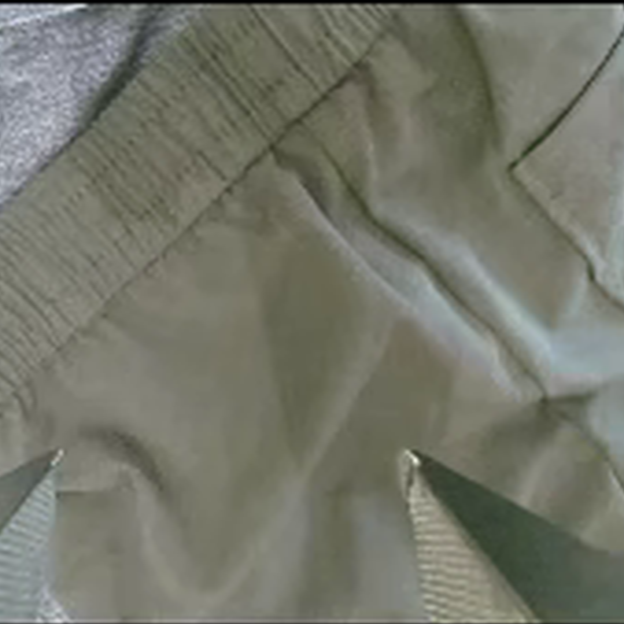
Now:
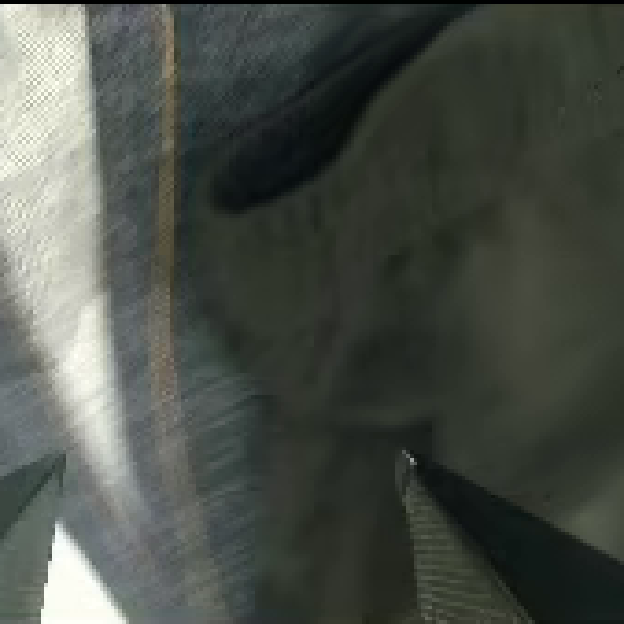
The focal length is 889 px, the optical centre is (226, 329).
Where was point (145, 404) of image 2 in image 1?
out of view
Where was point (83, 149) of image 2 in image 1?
out of view
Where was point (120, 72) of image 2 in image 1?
out of view
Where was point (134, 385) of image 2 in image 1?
out of view
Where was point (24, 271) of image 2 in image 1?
out of view
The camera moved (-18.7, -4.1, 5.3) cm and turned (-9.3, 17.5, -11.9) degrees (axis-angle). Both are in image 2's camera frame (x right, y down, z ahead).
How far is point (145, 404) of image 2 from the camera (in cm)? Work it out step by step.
In image 1: out of view, so can't triangulate
Depth by eye ~ 22.9 cm
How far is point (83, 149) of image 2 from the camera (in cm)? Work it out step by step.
In image 1: out of view, so can't triangulate
Depth by eye ~ 17.8 cm
